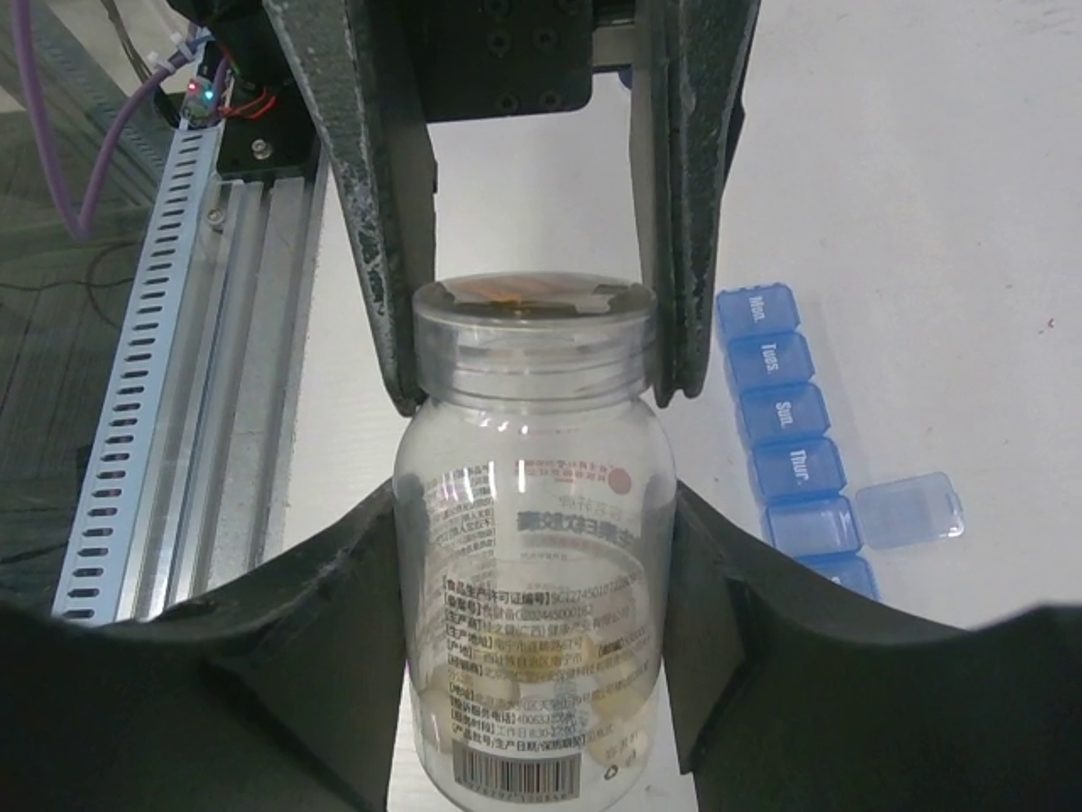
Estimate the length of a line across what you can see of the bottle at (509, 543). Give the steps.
Actual size ≈ 4.7 cm
Edges: (398, 543), (670, 543)
Size in the image = 670 - 398 = 272 px
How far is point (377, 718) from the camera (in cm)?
10.6
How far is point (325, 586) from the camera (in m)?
0.09
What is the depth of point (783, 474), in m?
0.31
